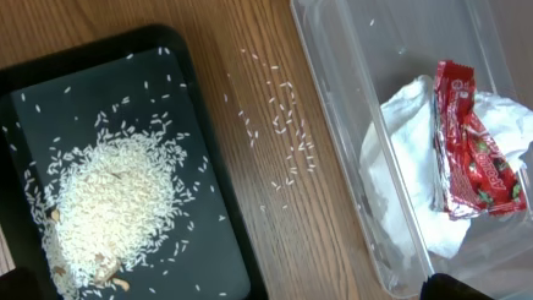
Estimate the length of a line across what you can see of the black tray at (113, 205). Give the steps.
Actual span ≈ 19.3 cm
Opposite edges: (6, 240), (225, 169)
Span in the image = sqrt((225 - 6)^2 + (240 - 169)^2) = 230 px
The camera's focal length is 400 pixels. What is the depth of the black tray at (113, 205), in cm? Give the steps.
Depth = focal length * actual span / span in the image = 400 * 19.3 / 230 = 33.6 cm
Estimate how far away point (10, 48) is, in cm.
34.9
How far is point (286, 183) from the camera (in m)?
0.379
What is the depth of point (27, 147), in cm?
35.0
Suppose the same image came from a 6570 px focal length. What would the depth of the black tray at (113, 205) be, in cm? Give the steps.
Depth = focal length * actual span / span in the image = 6570 * 19.3 / 230 = 551.3 cm
